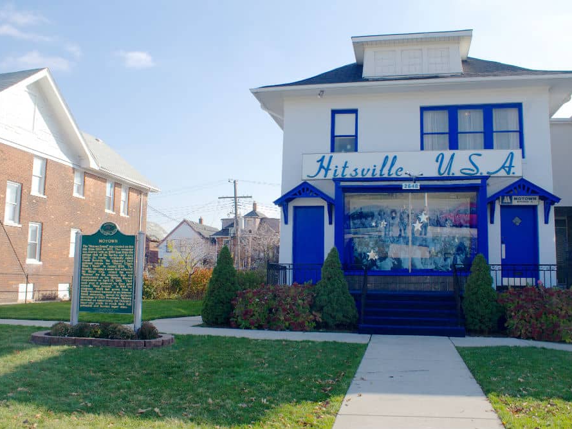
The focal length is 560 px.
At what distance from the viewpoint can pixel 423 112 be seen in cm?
1733

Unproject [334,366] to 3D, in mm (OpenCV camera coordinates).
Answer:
(782, 2437, 8880)

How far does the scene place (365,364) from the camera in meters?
9.27

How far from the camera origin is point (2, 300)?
22.7 meters

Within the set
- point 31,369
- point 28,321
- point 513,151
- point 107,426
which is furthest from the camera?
point 513,151

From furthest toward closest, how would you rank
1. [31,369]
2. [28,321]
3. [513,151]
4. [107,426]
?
[513,151]
[28,321]
[31,369]
[107,426]

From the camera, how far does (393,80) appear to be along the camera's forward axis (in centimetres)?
1694

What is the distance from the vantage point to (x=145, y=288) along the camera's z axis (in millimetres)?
25050

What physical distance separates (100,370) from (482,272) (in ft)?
30.4

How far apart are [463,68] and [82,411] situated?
16.1 m

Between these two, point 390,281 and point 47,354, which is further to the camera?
point 390,281

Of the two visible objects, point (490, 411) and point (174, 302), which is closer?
point (490, 411)

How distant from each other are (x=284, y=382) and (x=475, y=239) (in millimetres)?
10667

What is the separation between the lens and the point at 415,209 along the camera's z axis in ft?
56.4

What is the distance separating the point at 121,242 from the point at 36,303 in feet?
42.4

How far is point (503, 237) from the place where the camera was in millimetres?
16200

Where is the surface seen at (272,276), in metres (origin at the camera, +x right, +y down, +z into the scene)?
(-0.40, 1.82, 16.38)

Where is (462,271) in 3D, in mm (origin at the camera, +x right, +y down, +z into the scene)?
(5129, 1660, 16094)

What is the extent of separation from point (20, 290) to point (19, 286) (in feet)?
0.69

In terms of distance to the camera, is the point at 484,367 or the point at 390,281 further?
the point at 390,281

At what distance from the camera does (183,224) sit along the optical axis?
241 ft

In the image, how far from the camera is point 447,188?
1649 cm

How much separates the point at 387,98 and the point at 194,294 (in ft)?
42.1
